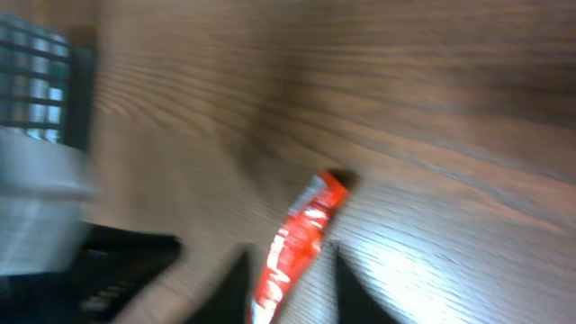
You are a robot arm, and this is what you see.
How far off is the spot at pixel <541, 116> from whoever took this picture?
(A) 66 mm
(B) 142 mm
Answer:
B
Range to the spot at pixel <129, 275>?
(A) 168 mm
(B) 17 mm
(C) 79 mm
(D) 37 mm
Answer:
A
What is the Euclidean distance between the spot at pixel <257, 159> and the spot at pixel <129, 275>?
(A) 131 mm
(B) 73 mm
Answer:
A
I want to know how far the spot at pixel <328, 79> is from the camera.
(A) 216 mm
(B) 147 mm
Answer:
A
How far is the spot at pixel <541, 116> to the spot at pixel <398, 175>?
(A) 76 mm
(B) 158 mm
(C) 330 mm
(D) 690 mm
Answer:
A
Compared with the spot at pixel <398, 175>, is the spot at pixel <257, 159> closer to the camera?
(A) Yes
(B) No
Answer:
B
